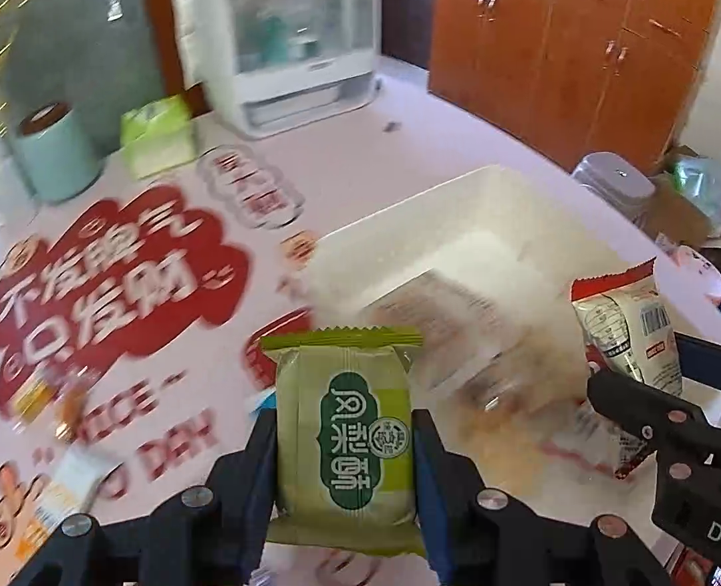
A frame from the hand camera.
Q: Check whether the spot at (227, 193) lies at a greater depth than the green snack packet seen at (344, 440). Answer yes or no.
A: yes
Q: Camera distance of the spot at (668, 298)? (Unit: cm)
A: about 40.1cm
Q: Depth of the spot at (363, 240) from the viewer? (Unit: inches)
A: about 13.1in
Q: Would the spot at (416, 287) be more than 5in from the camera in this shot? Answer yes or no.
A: yes
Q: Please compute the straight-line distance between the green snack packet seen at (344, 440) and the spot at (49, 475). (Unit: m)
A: about 0.321m
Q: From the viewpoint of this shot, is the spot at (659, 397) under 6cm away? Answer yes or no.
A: no
